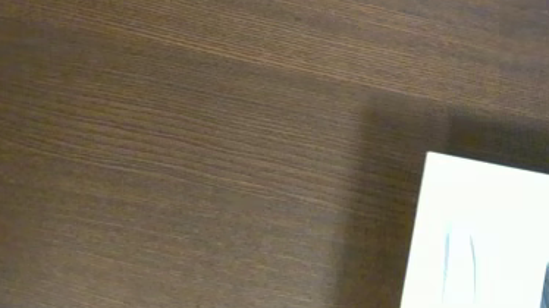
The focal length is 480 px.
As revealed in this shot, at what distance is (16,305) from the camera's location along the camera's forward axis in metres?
0.35

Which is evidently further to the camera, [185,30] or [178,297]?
[185,30]

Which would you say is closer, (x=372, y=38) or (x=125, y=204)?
(x=125, y=204)

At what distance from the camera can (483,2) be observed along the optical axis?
16.75 inches

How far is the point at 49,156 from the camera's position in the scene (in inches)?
14.39

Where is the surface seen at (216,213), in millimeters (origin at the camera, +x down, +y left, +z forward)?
(48, 47, 376)

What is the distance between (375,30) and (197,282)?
25.1cm

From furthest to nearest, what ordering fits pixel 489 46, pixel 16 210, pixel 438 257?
1. pixel 489 46
2. pixel 438 257
3. pixel 16 210

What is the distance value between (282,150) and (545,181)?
0.19 meters

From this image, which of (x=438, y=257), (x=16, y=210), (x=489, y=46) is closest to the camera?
(x=16, y=210)

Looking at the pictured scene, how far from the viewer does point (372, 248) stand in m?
0.39

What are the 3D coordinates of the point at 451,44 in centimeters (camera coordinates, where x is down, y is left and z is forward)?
(-8.9, -14.3, 41.7)

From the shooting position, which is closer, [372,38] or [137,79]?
[137,79]

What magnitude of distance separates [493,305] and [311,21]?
0.27m

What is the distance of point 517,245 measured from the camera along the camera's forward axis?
0.40m

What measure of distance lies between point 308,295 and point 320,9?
0.763ft

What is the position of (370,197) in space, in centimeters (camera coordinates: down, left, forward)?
(3.5, -7.6, 39.2)

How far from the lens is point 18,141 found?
0.36 meters

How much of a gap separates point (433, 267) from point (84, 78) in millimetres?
320

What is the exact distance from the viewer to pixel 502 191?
367 mm

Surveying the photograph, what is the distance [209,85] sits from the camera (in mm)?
389

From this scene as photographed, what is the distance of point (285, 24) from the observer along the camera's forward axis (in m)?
0.40

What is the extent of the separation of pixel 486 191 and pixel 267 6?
22.3cm
